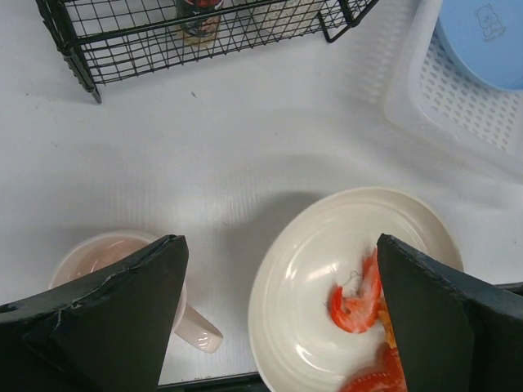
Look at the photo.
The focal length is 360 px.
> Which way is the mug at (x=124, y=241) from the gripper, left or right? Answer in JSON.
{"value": "left"}
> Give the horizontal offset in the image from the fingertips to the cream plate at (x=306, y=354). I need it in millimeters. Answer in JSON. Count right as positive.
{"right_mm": 21}
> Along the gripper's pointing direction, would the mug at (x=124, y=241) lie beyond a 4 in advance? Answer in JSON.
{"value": false}
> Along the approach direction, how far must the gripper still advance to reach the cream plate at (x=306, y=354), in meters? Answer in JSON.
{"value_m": 0.011}
